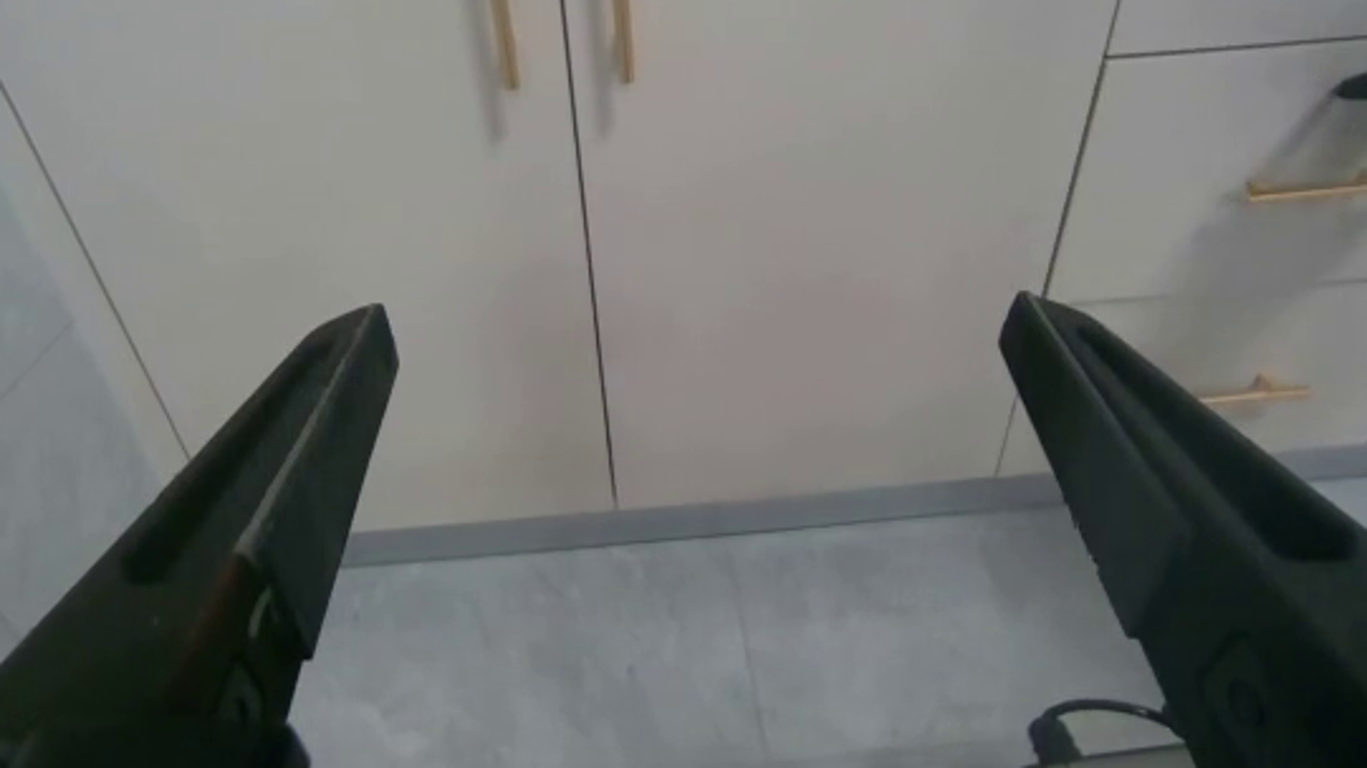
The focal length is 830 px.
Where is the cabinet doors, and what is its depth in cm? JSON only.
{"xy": [822, 178], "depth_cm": 67.4}
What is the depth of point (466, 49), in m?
0.59
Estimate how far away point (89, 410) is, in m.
0.68
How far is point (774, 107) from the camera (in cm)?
63.6
